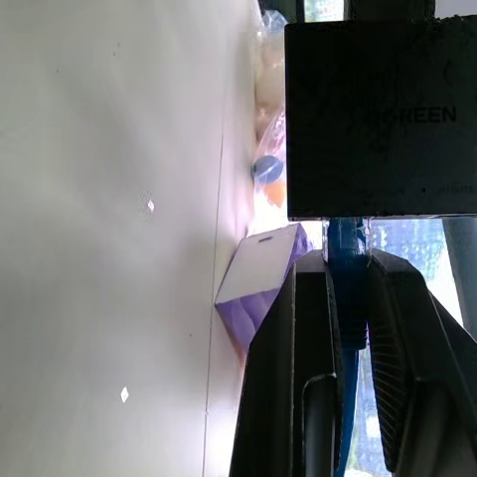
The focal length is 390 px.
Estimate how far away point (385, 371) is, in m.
0.07
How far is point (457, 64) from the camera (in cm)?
7.7
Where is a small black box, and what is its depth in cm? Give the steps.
Location: (412, 114)
Edges: (409, 21), (414, 214)
Apparent size = √((414 − 409)² + (214 − 21)²) = 193 px
True size ≈ 4.0 cm
Distance from the camera = focal length × true size / apparent size = 390 × 4.0 / 193 = 8.1 cm
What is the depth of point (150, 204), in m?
0.20
